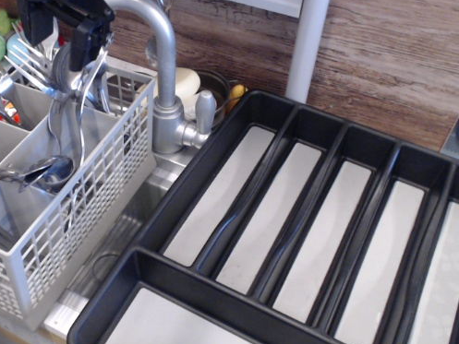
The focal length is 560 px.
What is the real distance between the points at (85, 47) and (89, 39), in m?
0.008
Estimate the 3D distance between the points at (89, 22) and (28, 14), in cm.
6.1
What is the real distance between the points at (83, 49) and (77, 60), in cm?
1.8
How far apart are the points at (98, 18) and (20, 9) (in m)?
0.081
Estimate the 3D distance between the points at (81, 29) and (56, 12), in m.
0.034
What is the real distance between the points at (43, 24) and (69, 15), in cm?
5.0
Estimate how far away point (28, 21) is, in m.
0.481
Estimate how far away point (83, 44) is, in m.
0.456
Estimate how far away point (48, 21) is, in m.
0.505
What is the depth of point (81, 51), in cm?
46.3
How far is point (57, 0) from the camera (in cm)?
44.4
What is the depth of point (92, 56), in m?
0.496
